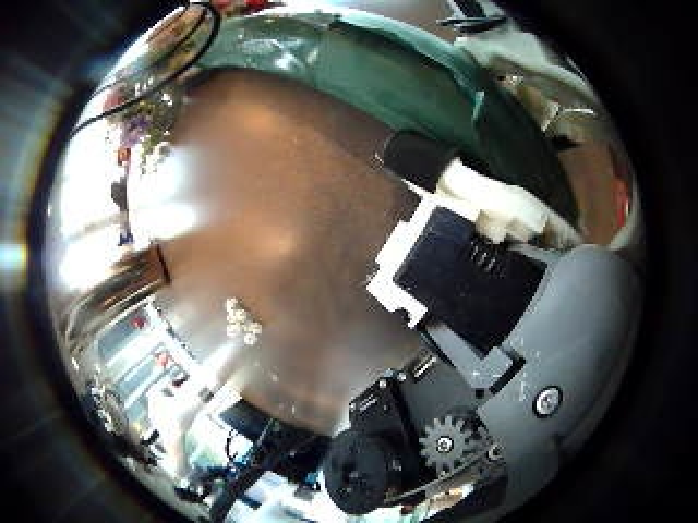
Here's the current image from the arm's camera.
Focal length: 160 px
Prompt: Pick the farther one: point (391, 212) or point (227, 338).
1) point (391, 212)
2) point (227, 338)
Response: 2

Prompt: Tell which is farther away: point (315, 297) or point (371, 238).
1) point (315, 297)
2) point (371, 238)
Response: 1

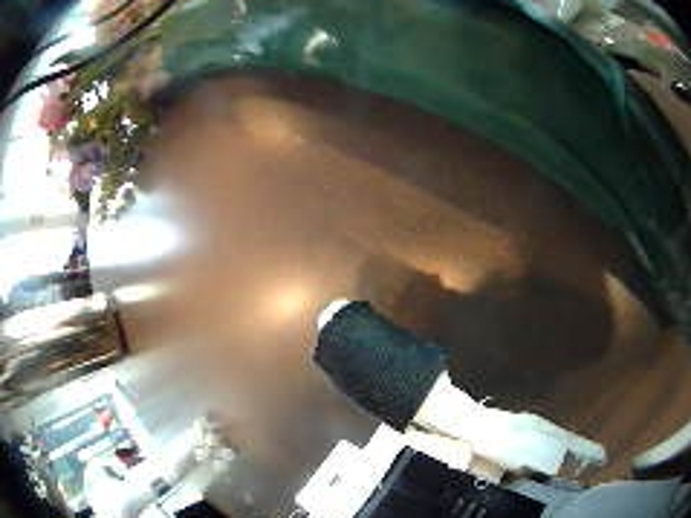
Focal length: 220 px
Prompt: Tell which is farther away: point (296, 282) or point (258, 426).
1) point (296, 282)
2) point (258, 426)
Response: 2

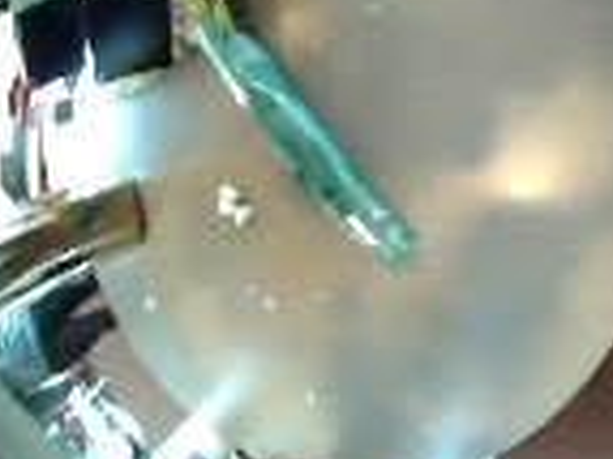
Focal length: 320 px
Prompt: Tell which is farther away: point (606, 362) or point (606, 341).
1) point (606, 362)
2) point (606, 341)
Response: 1

